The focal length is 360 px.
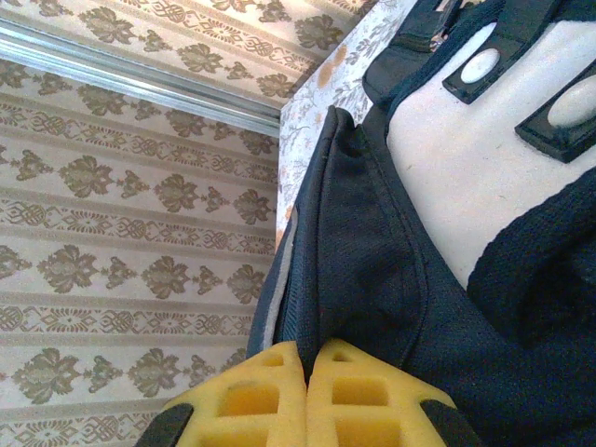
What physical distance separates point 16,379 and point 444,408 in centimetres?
57.7

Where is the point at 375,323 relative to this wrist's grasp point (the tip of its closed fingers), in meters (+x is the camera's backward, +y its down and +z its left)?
(-0.011, -0.007, -0.020)

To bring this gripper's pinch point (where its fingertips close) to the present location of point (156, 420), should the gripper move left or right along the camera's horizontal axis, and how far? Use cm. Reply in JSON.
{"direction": "left", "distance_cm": 2.5}

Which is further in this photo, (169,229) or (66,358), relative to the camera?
(169,229)

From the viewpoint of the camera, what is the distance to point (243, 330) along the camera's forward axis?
61.3cm

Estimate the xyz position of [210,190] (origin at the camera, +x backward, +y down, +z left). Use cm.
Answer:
(-64.5, -5.8, 15.9)

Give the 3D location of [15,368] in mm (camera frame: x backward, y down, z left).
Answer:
(-458, 185, 364)

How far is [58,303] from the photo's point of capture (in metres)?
0.496

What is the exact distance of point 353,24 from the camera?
1.676 ft

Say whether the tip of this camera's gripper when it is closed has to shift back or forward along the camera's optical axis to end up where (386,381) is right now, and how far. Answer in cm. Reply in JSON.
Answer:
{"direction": "back", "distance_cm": 2.4}

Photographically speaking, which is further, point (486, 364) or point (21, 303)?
point (21, 303)

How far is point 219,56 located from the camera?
58.2cm

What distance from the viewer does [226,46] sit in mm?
560

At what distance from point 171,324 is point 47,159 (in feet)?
1.007

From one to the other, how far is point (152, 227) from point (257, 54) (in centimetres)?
32.3

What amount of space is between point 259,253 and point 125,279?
224 mm

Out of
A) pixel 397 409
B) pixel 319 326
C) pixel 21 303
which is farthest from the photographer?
pixel 21 303

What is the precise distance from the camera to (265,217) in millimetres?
685

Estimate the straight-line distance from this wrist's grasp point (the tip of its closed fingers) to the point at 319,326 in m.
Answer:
0.013

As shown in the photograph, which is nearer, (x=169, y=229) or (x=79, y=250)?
(x=79, y=250)

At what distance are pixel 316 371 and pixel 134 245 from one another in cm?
55.3

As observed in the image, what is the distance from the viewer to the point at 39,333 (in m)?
0.478

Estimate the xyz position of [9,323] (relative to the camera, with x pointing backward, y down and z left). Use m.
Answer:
(-0.466, 0.130, 0.377)

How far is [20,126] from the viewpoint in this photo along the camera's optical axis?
0.524 meters

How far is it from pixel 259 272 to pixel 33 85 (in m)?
0.458

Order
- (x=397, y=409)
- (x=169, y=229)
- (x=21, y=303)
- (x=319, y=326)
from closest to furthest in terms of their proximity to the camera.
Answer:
(x=397, y=409) < (x=319, y=326) < (x=21, y=303) < (x=169, y=229)

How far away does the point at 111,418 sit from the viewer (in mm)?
494
